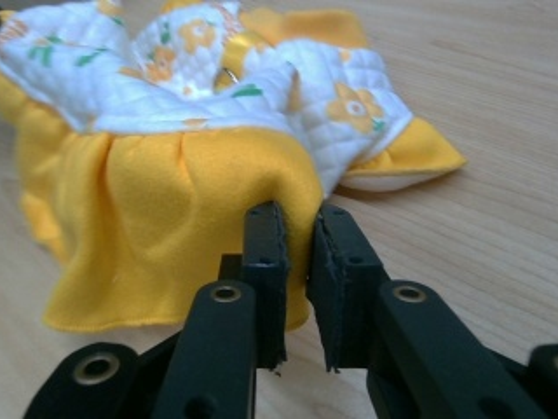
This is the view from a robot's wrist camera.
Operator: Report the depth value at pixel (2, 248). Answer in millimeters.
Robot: Estimated at 195 mm.
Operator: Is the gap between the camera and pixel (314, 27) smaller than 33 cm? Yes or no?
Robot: yes
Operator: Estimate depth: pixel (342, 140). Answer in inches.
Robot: I'd say 6.7 in.
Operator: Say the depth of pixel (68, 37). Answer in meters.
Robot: It's 0.185 m away.
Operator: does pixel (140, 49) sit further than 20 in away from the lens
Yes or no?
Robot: no
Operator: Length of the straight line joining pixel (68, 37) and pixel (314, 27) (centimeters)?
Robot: I'd say 12.7 cm.
